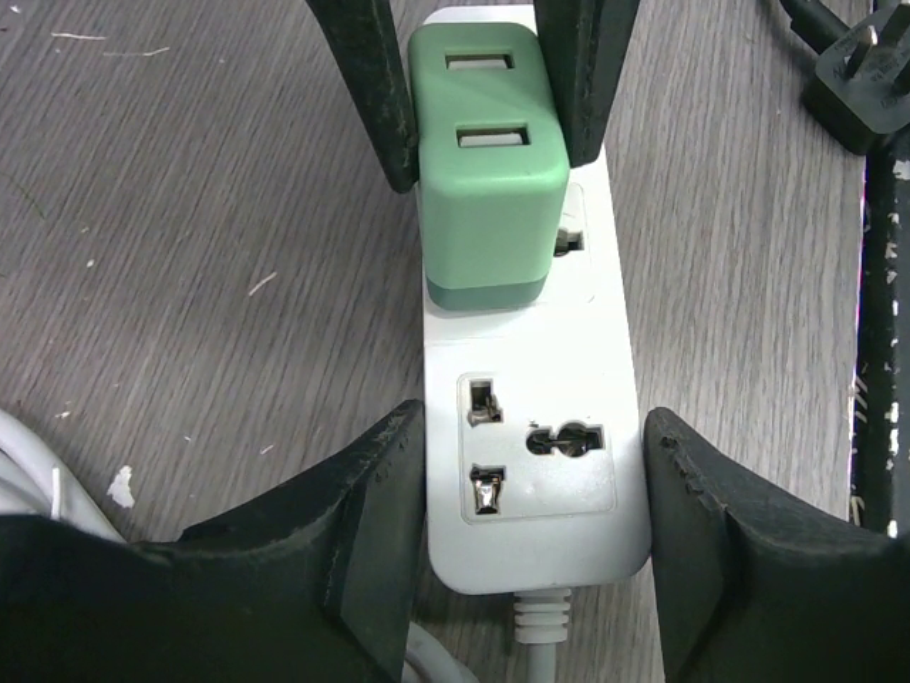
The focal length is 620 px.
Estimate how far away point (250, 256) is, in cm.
18.1
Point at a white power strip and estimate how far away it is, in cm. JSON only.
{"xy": [538, 515], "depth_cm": 13.1}
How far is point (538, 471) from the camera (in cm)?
13.3
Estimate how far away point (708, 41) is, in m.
0.215
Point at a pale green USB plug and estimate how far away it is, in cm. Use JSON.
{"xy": [492, 143], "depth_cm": 10.7}
